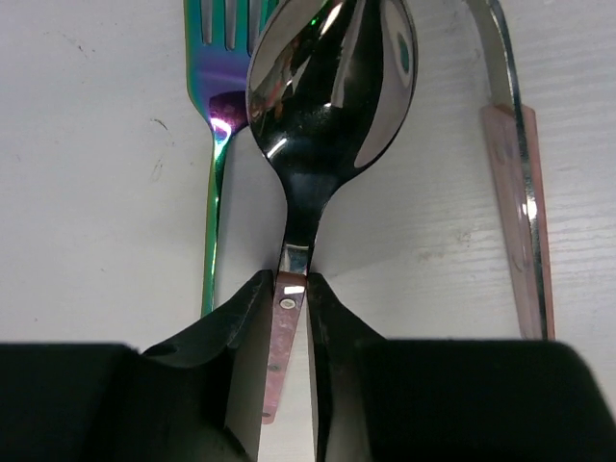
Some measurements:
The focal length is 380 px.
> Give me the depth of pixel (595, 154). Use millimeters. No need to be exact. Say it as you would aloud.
one hundred thirteen millimetres
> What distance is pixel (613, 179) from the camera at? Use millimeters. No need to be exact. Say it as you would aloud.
one hundred eighteen millimetres
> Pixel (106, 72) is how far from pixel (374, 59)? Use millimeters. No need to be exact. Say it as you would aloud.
seventy-six millimetres
